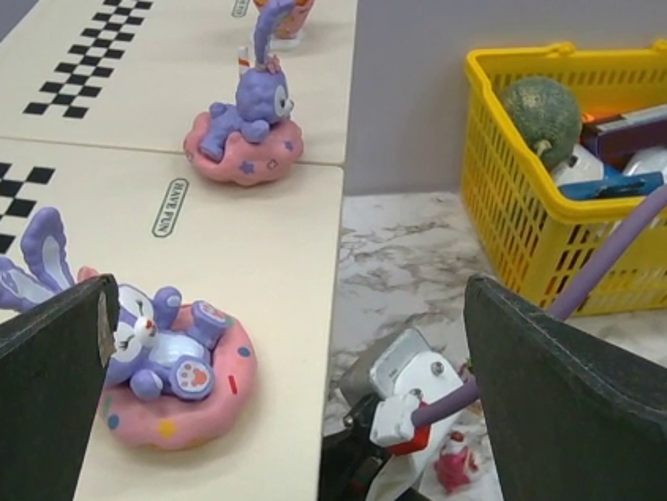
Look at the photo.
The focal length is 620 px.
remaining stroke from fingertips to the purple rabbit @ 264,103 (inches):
6.3
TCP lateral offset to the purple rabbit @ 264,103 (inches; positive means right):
-0.7
